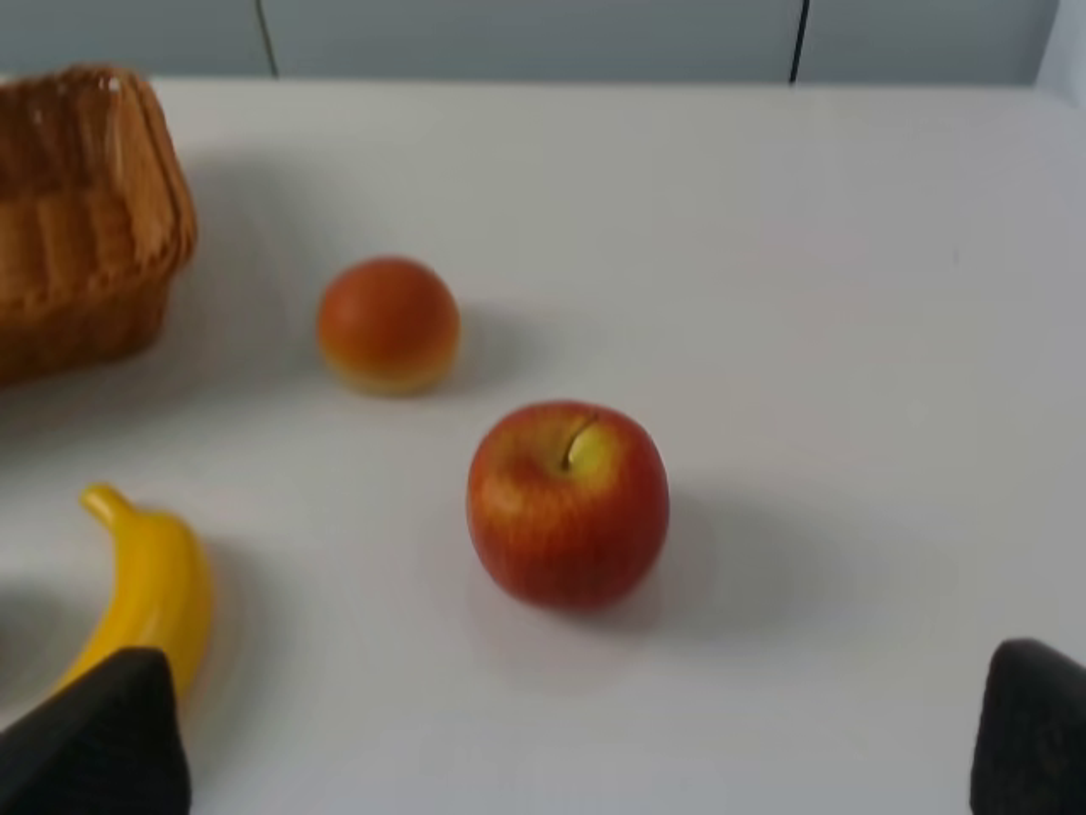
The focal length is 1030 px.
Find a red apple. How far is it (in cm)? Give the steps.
Pixel: (567, 506)
Endpoints: (568, 401), (568, 610)
Size in pixels = 610 − 401 = 209 px
Actual size ≈ 7.9 cm
Depth = focal length × actual size ÷ size in pixels = 1030 × 7.9 ÷ 209 = 38.9 cm
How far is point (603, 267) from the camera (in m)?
0.55
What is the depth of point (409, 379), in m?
0.47
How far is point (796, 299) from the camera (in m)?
0.53
